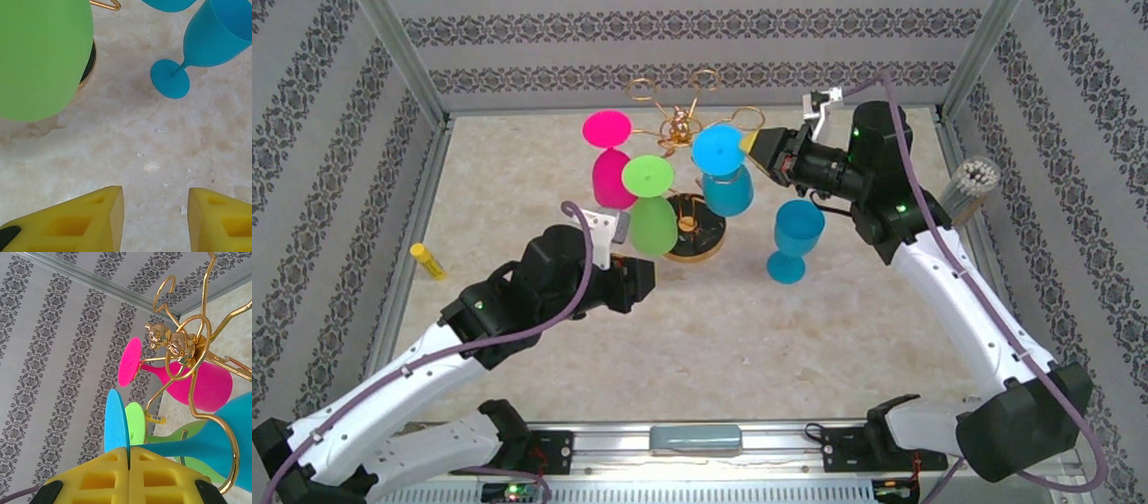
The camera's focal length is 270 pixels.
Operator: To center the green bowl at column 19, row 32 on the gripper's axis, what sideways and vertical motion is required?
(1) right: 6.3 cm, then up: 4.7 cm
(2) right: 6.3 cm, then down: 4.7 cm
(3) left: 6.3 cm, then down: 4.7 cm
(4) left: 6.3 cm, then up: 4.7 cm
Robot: (4) left: 6.3 cm, then up: 4.7 cm
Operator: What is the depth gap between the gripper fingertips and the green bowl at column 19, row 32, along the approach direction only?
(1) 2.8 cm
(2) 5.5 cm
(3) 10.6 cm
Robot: (2) 5.5 cm
